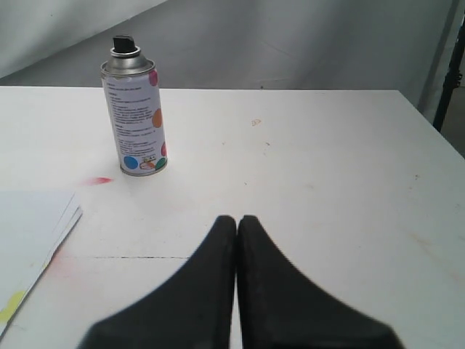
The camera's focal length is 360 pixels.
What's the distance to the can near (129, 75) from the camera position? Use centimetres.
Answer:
35.9
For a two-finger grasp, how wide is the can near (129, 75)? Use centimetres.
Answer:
5.5
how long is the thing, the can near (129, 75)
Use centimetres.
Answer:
15.3
